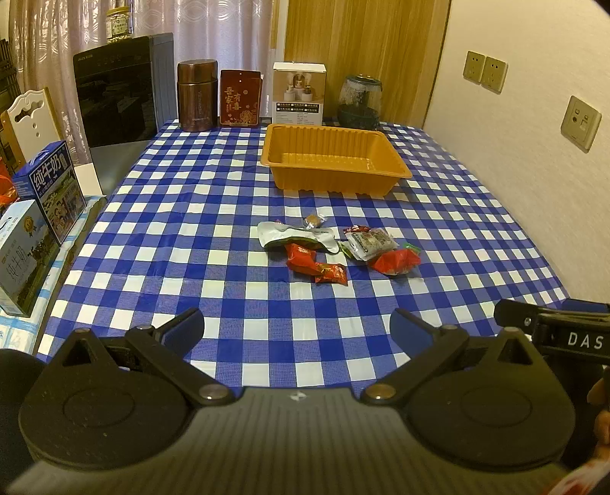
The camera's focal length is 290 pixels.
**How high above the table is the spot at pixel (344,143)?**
2.9 cm

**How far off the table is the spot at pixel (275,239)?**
2.0 cm

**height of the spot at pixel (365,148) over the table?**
2.4 cm

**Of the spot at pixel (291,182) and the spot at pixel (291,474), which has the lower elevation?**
the spot at pixel (291,182)

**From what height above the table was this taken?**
28.5 cm

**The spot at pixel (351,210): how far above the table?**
0.0 cm

